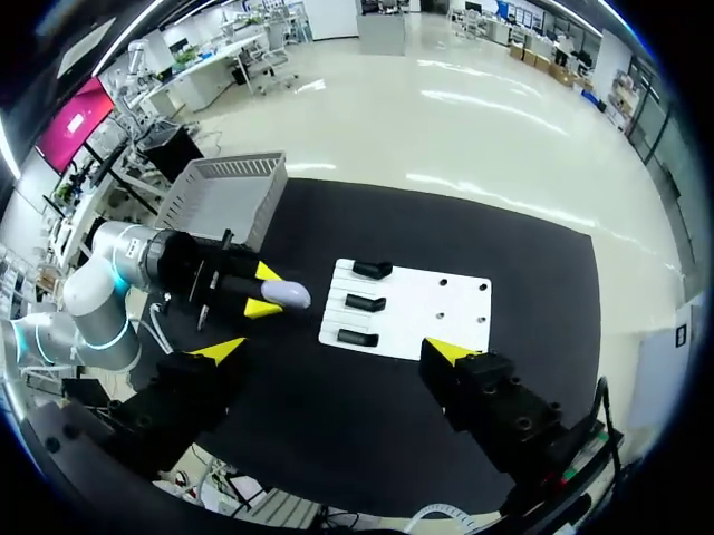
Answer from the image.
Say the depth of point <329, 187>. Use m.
Approx. 0.515m

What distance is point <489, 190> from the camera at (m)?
Approx. 1.325m

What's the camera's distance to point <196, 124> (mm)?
Approx. 2257mm

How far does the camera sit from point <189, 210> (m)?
Approx. 0.562m

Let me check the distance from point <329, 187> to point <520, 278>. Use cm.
Approx. 45.4cm

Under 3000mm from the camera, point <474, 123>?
Yes

